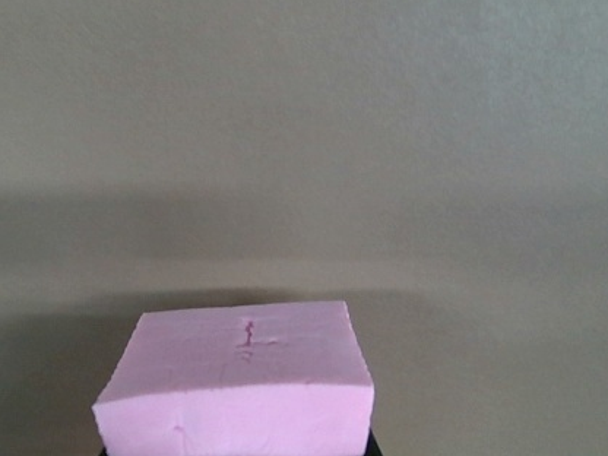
Length of the straight line joining the point at [218, 19] and the point at [570, 336] (mm)? Just the number. 188
how much further is the point at [253, 193] than the point at [279, 326] from the cam
[mm] Just the number. 66
distance from the point at [107, 322] to the point at [253, 193] (mm)? Just the number. 81
What's the depth to the point at [386, 338] (mm)? Just the number. 234
Tell me the distance from the viewpoint to the point at [199, 46]. [mm] Just the number. 210
Tell me the distance between the camera and the point at [570, 336]. [mm] Just the number. 235
please estimate depth for the point at [107, 322]
[mm] Just the number. 230
What's the distance to the point at [218, 19] from the camera position (mm)? Just the number. 208
